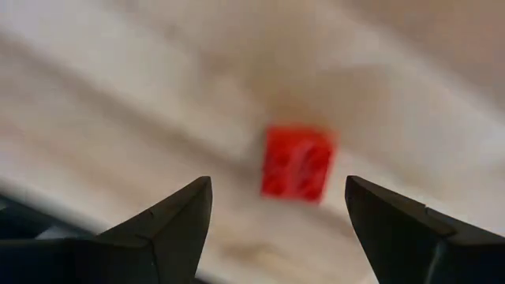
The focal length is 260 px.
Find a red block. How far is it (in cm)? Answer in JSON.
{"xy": [301, 147], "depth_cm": 12.0}
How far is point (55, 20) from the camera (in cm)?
11.9
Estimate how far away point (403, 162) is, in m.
0.137
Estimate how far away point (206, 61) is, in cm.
12.2
